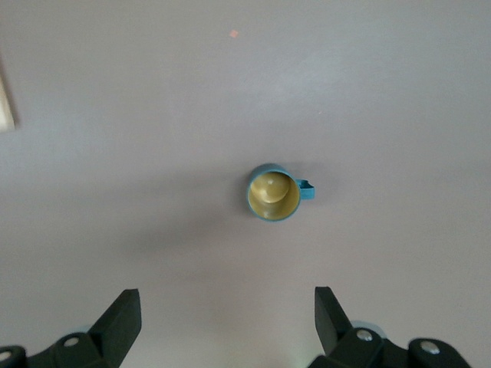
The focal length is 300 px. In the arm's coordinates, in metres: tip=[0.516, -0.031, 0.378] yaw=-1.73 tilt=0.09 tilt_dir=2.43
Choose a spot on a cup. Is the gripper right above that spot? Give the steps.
Cup: at (275, 193)
Going straight down, the gripper lands at: (248, 179)
Gap right in the image ≈ 0.047 m
Gap up in the image ≈ -0.027 m
Image right, in the arm's axes = (cos(yaw), sin(yaw)) = (cos(-1.73), sin(-1.73)) = (-0.159, -0.987)
Image up, in the arm's axes = (-sin(yaw), cos(yaw)) = (0.987, -0.159)
Move = gap right × image right + gap up × image up = 0.047 × (-0.159, -0.987) + (-0.027) × (0.987, -0.159) = (-0.034, -0.042) m
Target = tip + move = (0.516, -0.031) + (-0.034, -0.042) = (0.482, -0.073) m
Distance to move = √((-0.034)² + (-0.042)²) = 0.054 m
Lined up (within 0.02 m)? 0.054 ≥ 0.02, so no
